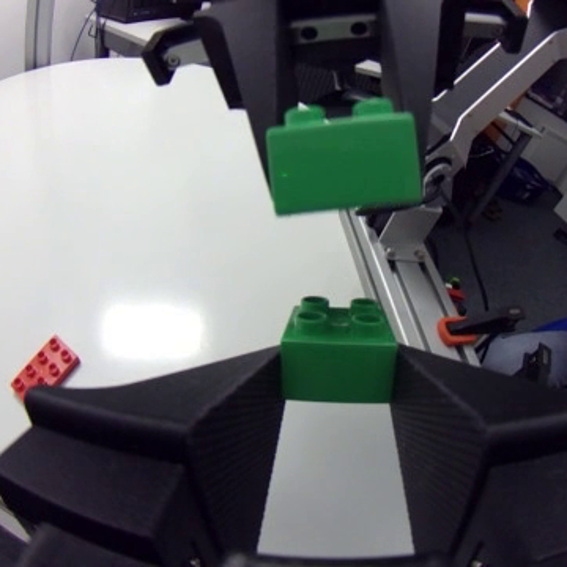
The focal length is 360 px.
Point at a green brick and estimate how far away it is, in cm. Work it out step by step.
Position in the image: (339, 344)
Opposite edges: (280, 348), (395, 352)
Span in the image = √((395 - 280)² + (352 - 348)²) = 115 px
True span ≈ 3.1 cm
Depth = focal length × true span / span in the image = 360 × 3.1 / 115 = 9.7 cm
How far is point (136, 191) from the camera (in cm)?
37.6
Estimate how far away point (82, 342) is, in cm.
23.8
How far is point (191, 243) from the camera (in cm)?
35.2
